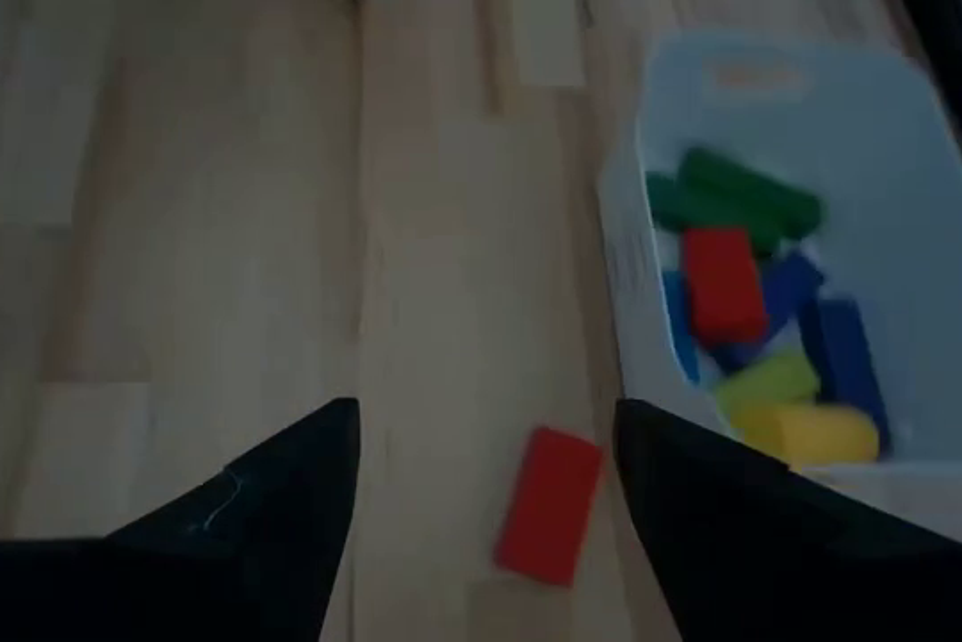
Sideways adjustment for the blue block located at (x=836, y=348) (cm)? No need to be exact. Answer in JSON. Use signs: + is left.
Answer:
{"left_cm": -18}
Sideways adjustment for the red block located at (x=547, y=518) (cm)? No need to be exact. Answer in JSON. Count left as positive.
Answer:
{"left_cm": -4}
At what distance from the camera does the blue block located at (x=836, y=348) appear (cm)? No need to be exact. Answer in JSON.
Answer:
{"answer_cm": 28}
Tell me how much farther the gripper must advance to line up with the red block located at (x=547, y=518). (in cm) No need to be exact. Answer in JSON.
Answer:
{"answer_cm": 10}
